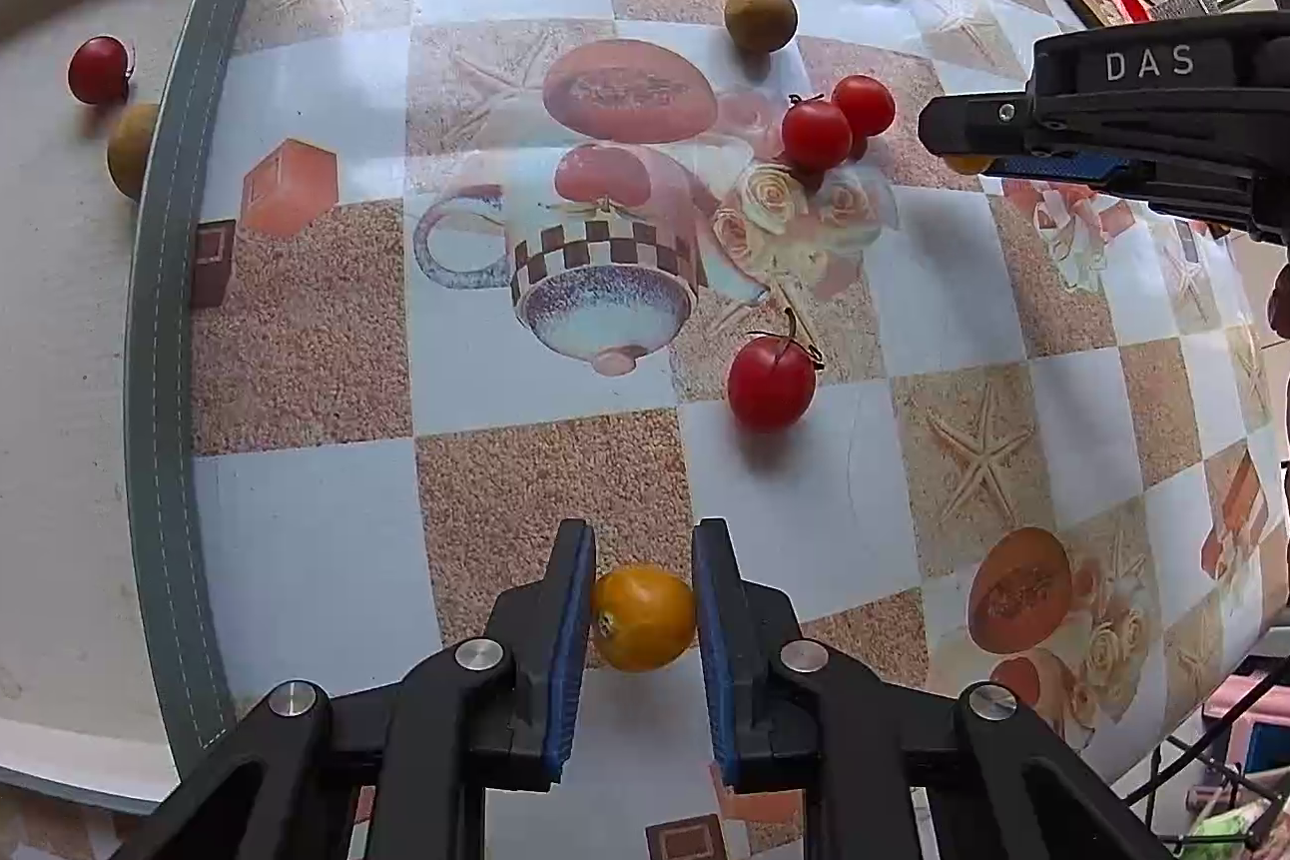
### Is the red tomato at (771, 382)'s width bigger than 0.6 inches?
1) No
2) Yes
2

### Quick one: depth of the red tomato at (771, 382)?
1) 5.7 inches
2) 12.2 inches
1

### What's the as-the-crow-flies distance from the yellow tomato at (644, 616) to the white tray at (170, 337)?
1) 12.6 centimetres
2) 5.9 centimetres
1

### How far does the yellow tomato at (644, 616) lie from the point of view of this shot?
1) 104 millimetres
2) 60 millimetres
1

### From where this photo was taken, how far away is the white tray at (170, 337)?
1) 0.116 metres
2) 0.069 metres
1

